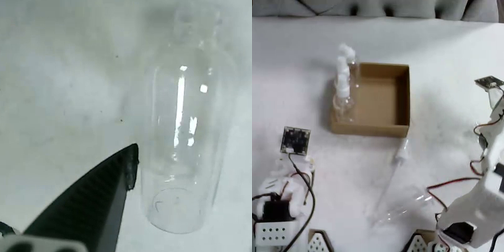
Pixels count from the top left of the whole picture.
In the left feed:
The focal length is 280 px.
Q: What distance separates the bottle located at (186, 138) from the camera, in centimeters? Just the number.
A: 16.3
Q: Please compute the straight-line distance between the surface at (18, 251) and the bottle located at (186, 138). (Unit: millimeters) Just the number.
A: 110
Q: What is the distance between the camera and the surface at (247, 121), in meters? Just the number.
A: 0.150
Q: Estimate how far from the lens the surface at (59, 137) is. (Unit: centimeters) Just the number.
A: 18.0
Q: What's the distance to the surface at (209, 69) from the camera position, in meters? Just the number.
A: 0.141
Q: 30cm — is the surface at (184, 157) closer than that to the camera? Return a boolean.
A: True
